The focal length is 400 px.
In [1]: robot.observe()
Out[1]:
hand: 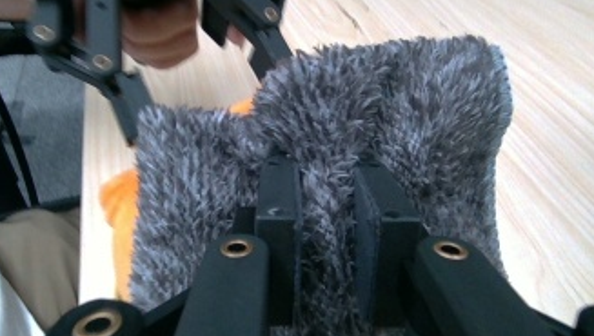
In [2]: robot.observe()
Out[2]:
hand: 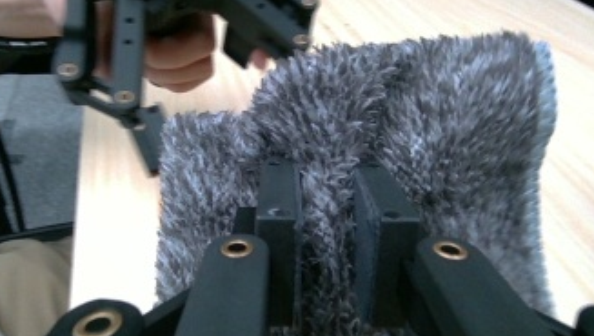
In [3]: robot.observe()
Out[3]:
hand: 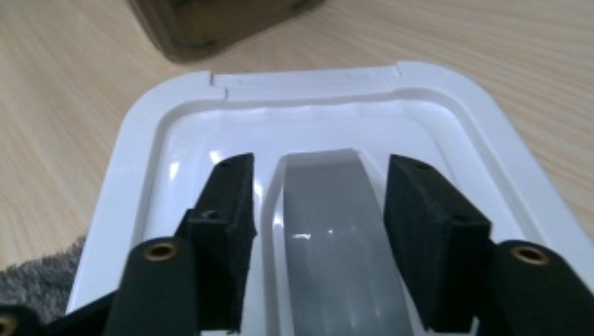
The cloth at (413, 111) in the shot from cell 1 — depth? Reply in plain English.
The cloth at (413, 111) in the shot from cell 1 sits 9.5 cm from the camera.
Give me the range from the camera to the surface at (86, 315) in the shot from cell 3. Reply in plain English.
The camera is separated from the surface at (86, 315) in the shot from cell 3 by 6.3 cm.
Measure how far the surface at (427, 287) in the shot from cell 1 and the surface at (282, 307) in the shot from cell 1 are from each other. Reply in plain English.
The Euclidean distance from the surface at (427, 287) in the shot from cell 1 to the surface at (282, 307) in the shot from cell 1 measures 2.7 cm.
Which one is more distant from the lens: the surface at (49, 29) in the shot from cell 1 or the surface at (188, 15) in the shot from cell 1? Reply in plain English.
Of the pair the surface at (49, 29) in the shot from cell 1 and the surface at (188, 15) in the shot from cell 1, the one farther out is the surface at (188, 15) in the shot from cell 1.
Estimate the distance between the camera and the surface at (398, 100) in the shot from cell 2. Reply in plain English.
The range from the camera to the surface at (398, 100) in the shot from cell 2 is 9.3 cm.
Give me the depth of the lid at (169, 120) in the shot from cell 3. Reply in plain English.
From the lens, the lid at (169, 120) in the shot from cell 3 is about 17.3 cm away.
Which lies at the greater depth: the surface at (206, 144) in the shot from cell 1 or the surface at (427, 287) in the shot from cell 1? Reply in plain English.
Between the surface at (427, 287) in the shot from cell 1 and the surface at (206, 144) in the shot from cell 1, the one that lies farther from the camera is the surface at (206, 144) in the shot from cell 1.
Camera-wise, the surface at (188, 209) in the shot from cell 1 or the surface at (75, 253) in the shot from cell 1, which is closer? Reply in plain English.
Between the surface at (188, 209) in the shot from cell 1 and the surface at (75, 253) in the shot from cell 1, the lens is nearest to the surface at (188, 209) in the shot from cell 1.
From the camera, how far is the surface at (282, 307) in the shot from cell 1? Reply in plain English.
The camera is separated from the surface at (282, 307) in the shot from cell 1 by 7.4 cm.
